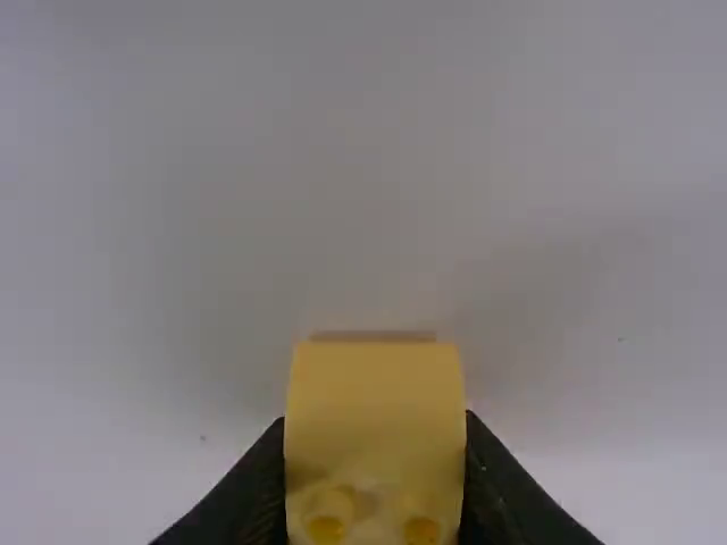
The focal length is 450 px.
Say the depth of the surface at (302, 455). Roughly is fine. The depth is 7 cm.
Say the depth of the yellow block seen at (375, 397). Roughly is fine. The depth is 8 cm.
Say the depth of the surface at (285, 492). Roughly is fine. The depth is 8 cm.
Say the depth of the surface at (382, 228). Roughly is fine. The depth is 8 cm.
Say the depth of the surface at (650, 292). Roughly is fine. The depth is 9 cm.
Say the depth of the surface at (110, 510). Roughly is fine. The depth is 12 cm.
